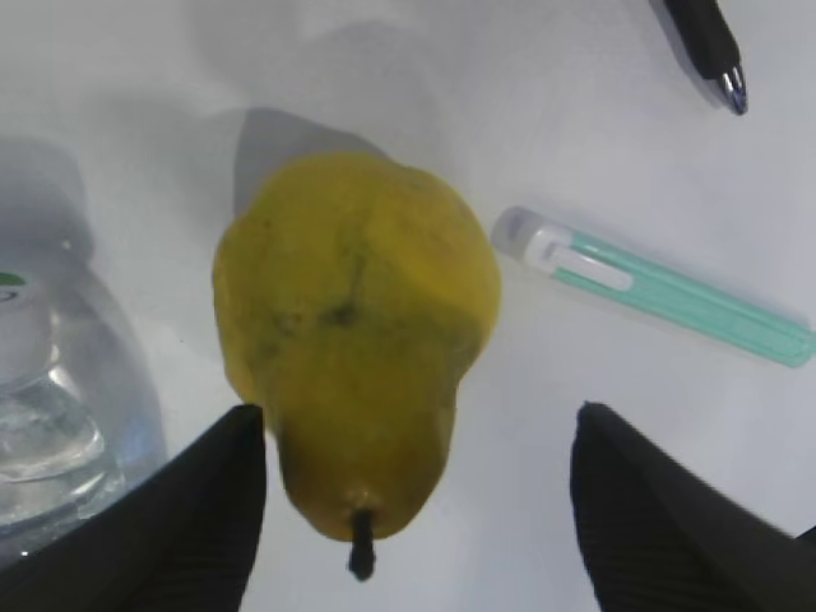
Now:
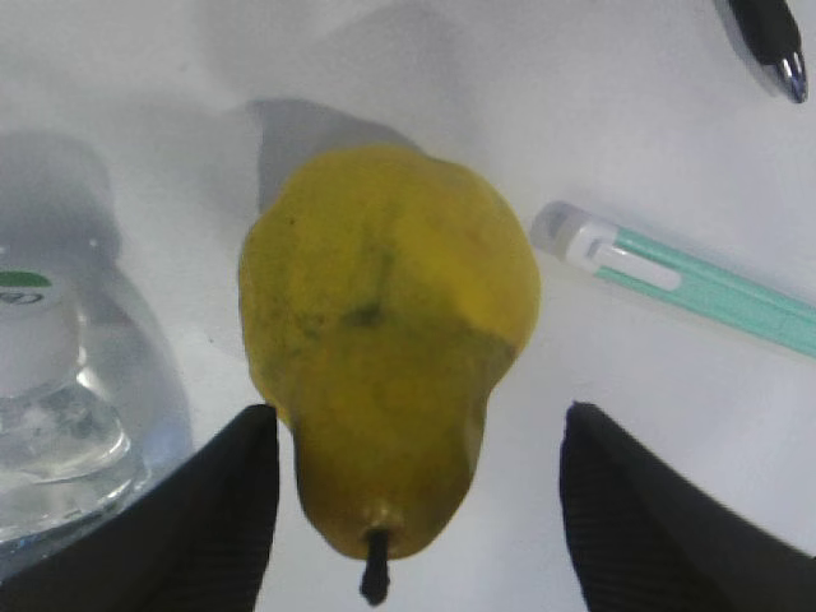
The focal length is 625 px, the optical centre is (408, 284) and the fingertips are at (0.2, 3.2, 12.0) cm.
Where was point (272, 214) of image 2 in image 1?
[247, 217]
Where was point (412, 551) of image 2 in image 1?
[394, 530]
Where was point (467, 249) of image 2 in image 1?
[434, 251]
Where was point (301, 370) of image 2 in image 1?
[279, 366]
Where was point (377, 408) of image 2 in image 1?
[354, 399]
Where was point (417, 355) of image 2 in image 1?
[390, 350]
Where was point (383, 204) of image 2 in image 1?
[354, 208]
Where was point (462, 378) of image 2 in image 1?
[432, 370]
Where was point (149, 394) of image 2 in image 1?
[121, 394]
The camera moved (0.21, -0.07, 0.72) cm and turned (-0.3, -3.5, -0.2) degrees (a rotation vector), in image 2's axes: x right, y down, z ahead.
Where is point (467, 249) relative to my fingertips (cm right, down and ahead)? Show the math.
Match in image 1: (434, 251)
Lens distortion: small
Corrected for the turn = (434, 251) rotated by (0.3, 3.5, 0.2) degrees = (473, 248)
Parallax in x = 473 - 467 = 6 px, too small to triangulate
Depth by eye ≈ 12.0 cm
Right of the camera = (x - centre x) × depth / focal length = (467 - 408) × 12.0 / 625 = 1.1 cm
Down from the camera = (y - centre y) × depth / focal length = (249 - 284) × 12.0 / 625 = -0.7 cm
Offset = (right, down, depth) - fingertips = (1.1, -0.7, 12.0) - (0.2, 3.2, 12.0) = (0.9, -3.9, 0.0) cm
Would the fingertips close on that exact spot? no
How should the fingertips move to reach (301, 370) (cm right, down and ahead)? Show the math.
Match in image 1: (279, 366)
Lens distortion: small
Corrected for the turn = (279, 366) rotated by (0.3, 3.5, 0.2) degrees = (318, 361)
Parallax in x = 318 - 301 = 17 px
Pixels from centre = 318 - 408 = -90 px
Depth = (focal length × move right - pixels from centre × move ahead) / parallax = (625 × 0.21 - (-90) × 0.72) / 17 = (131.25 - (-64.8)) / 17 = 196.05 / 17 = 11.5 cm
Right of the camera = (x - centre x) × depth / focal length = (301 - 408) × 11.5 / 625 = -2.0 cm
Down from the camera = (y - centre y) × depth / focal length = (370 - 284) × 11.5 / 625 = 1.6 cm
Offset = (right, down, depth) - fingertips = (-2.0, 1.6, 11.5) - (0.2, 3.2, 12.0) = (-2.2, -1.6, -0.5) cm
Would the fingertips close on that exact spot? maybe
